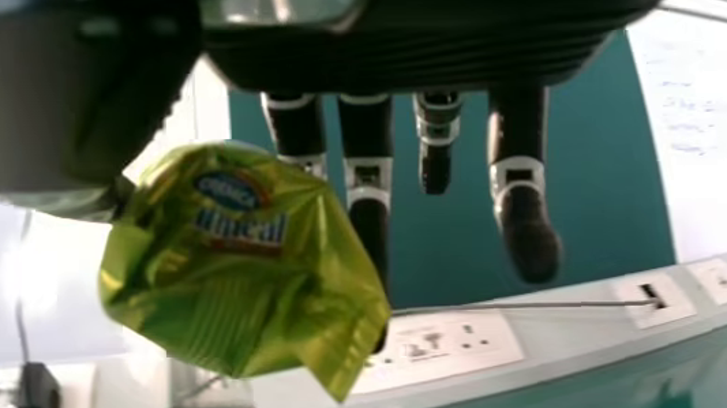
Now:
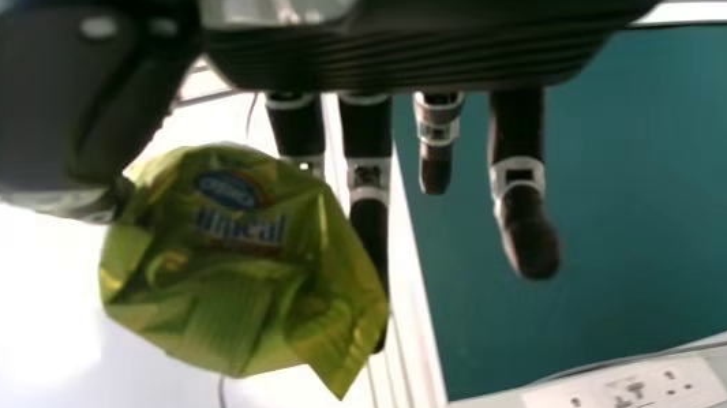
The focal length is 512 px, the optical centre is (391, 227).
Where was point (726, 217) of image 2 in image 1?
[548, 185]
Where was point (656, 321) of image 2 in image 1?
[464, 275]
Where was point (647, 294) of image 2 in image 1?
[458, 248]
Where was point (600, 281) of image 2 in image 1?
[413, 231]
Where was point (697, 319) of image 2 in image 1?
[505, 278]
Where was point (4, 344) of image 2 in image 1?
out of view
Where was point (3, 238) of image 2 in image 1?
out of view
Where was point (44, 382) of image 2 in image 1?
out of view
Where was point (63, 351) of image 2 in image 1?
out of view
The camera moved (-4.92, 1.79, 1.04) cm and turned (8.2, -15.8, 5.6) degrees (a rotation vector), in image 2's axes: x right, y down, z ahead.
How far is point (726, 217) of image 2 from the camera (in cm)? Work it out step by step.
Same point in image 1: (548, 185)
Lens distortion: too large to triangulate
Estimated depth ~ 61.8 cm
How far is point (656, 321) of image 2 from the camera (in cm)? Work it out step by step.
Same point in image 1: (464, 275)
Lens distortion: too large to triangulate
Estimated depth ~ 58.4 cm
